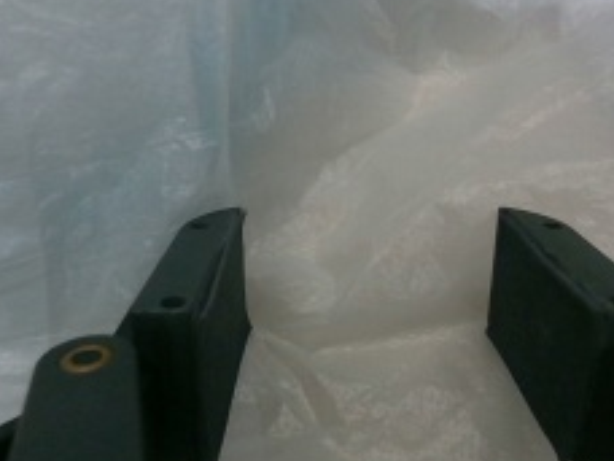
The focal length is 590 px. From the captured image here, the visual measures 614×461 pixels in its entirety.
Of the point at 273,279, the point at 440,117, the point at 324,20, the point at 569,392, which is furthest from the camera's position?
the point at 324,20

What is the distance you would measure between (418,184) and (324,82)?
3.4cm

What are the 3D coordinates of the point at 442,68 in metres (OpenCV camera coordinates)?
(0.032, -0.037, 0.134)

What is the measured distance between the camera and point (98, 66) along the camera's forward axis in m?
0.138

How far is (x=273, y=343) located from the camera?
94 millimetres

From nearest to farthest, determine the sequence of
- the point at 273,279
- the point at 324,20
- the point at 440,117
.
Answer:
the point at 273,279
the point at 440,117
the point at 324,20

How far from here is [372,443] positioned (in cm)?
8.6

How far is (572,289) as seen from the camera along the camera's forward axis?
0.076 meters

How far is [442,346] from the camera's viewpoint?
9.3cm

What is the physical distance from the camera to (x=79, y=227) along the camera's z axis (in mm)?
111

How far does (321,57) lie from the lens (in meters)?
0.131

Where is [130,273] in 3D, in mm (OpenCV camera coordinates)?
(-31, 8, 104)

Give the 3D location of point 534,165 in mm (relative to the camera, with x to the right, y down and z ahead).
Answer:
(43, -12, 109)

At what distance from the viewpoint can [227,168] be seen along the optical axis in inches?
4.61

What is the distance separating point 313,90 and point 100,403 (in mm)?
82

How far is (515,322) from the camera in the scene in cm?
8.9

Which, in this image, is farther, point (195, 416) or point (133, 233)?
point (133, 233)

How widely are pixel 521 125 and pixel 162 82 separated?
7.9 centimetres

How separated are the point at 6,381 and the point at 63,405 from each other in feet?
0.137

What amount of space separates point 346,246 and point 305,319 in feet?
0.046

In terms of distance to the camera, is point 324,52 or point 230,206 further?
point 324,52

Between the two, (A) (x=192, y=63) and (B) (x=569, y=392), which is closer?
(B) (x=569, y=392)
